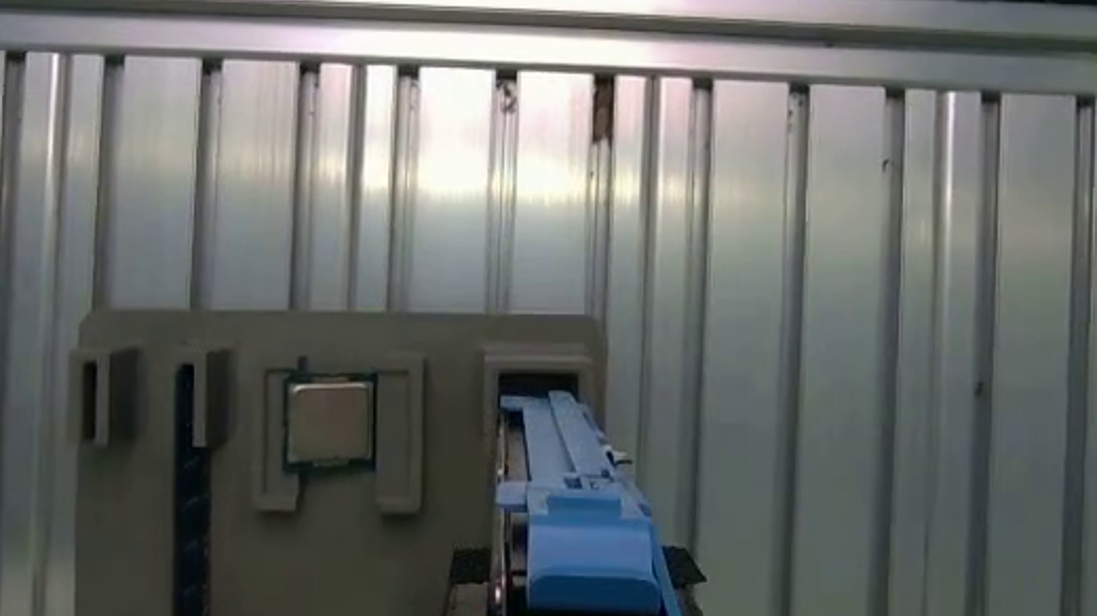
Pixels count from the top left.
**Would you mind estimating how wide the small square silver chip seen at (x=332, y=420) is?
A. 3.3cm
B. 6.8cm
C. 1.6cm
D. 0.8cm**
A

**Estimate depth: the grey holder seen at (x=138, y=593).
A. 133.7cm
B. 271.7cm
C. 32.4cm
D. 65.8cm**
C

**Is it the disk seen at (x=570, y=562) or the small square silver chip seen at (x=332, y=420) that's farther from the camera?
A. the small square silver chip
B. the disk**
A

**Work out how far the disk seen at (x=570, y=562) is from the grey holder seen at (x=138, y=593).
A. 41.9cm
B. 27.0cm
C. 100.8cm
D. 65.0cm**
B

